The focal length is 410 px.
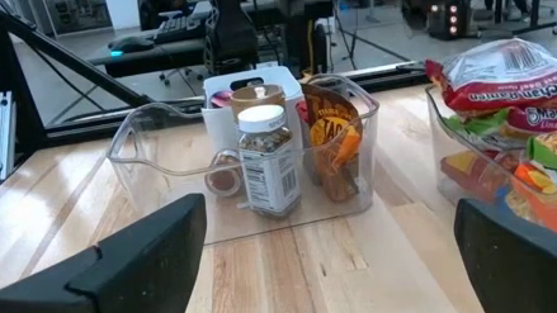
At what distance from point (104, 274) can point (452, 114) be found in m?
0.408

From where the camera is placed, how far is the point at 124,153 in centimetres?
43.1

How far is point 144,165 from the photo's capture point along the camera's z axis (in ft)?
1.183

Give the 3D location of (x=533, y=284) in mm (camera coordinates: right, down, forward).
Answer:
(48, 24, 76)

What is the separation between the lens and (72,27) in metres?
4.927

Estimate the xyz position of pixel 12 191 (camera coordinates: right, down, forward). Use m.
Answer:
(-0.374, 0.049, 0.590)

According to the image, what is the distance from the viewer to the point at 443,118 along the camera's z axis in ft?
1.322

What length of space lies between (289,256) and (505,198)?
0.614 feet

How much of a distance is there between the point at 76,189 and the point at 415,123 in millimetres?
487

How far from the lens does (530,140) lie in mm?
294

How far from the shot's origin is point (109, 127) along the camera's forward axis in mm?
752

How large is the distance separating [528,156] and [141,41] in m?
1.211

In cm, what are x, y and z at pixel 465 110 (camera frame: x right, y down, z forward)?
(16.0, -3.9, 34.4)

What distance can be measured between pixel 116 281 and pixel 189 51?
1.239 meters

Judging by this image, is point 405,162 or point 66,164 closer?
point 405,162

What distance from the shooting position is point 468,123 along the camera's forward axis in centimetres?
36.6

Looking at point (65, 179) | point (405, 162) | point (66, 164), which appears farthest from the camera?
point (66, 164)

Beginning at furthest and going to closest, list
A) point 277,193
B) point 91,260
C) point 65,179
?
point 65,179 > point 277,193 > point 91,260

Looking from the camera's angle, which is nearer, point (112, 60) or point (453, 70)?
point (453, 70)

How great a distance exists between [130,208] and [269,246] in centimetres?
20.1

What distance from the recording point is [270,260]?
37.0 centimetres

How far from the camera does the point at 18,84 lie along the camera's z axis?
0.698m
